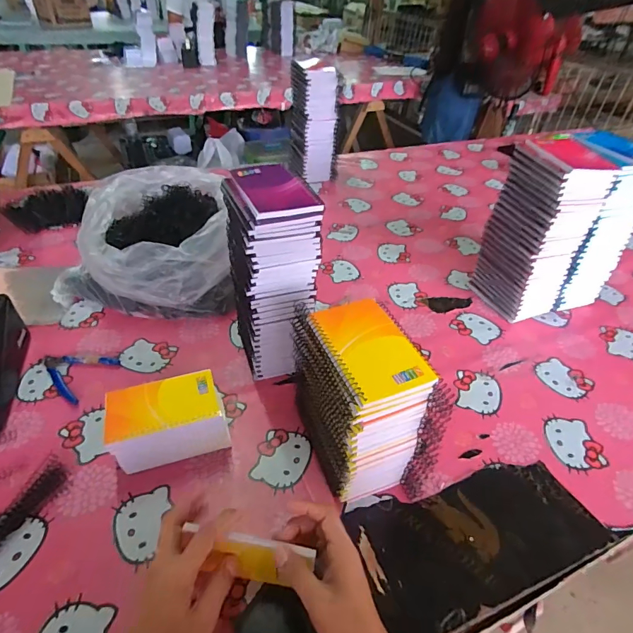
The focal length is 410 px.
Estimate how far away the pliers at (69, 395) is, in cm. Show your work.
Opposite edges: (43, 363), (121, 364)
Real size parallel to the image plane ~ 11.8 cm
Apparent size = sqrt((121 - 43)**2 + (364 - 363)**2) = 78 px
Distance from the camera = focal length * real size / apparent size = 410 * 11.8 / 78 = 62.0 cm
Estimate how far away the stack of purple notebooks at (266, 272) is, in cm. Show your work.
Opposite edges: (269, 164), (292, 373)
Real size parallel to the image plane ~ 30.5 cm
Apparent size = sqrt((292 - 269)**2 + (373 - 164)**2) = 210 px
Distance from the camera = focal length * real size / apparent size = 410 * 30.5 / 210 = 59.5 cm
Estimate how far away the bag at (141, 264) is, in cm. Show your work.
Opposite edges: (51, 291), (233, 291)
Real size parallel to the image plane ~ 35.4 cm
Apparent size = 233 - 51 = 182 px
Distance from the camera = focal length * real size / apparent size = 410 * 35.4 / 182 = 79.7 cm
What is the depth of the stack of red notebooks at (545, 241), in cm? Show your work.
Opposite edges: (569, 136), (527, 319)
Real size parallel to the image plane ~ 33.3 cm
Apparent size = sqrt((569 - 527)**2 + (319 - 136)**2) = 188 px
Distance from the camera = focal length * real size / apparent size = 410 * 33.3 / 188 = 72.6 cm
